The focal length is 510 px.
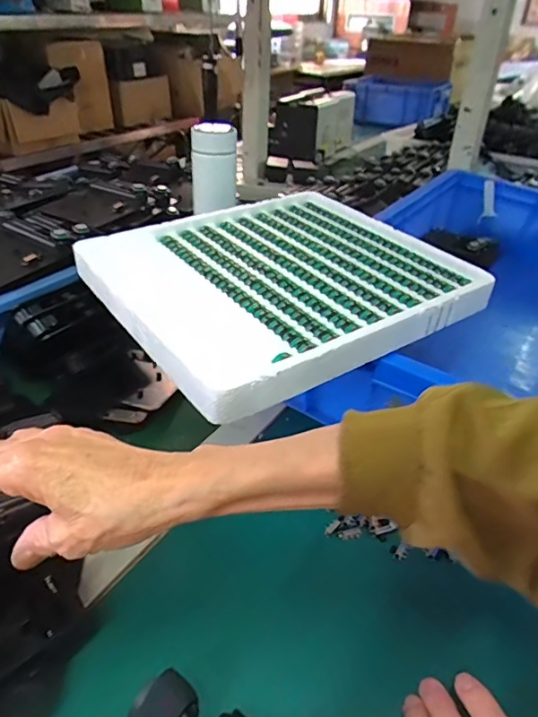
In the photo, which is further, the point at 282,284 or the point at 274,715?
the point at 282,284

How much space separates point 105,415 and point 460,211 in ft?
2.477

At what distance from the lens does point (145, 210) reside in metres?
0.795

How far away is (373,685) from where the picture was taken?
0.363m

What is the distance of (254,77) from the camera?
1086mm

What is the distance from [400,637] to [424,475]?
0.196 m

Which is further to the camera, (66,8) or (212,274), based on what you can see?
(66,8)

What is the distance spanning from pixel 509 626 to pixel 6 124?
230.4cm

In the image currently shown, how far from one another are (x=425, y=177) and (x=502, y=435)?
1.054 metres

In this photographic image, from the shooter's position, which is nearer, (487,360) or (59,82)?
(487,360)

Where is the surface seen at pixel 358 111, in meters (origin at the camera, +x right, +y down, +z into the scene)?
(0.379, -1.050, 2.150)

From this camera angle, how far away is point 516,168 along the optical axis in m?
1.313

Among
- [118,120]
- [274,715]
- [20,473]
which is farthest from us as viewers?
[118,120]

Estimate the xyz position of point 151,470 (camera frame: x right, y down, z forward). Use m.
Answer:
(-0.060, 0.057, 0.257)

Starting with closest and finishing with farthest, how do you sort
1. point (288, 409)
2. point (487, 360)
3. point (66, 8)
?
point (288, 409) < point (487, 360) < point (66, 8)

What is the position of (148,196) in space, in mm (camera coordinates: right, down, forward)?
(-192, -257, 803)

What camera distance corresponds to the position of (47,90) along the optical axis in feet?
6.658

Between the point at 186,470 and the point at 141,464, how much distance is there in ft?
0.081

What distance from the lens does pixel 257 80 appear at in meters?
1.086

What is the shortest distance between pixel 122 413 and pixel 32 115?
198.5 centimetres

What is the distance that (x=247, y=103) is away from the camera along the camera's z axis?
3.713 ft

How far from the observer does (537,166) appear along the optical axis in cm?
125.8

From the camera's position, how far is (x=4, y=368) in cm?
60.1
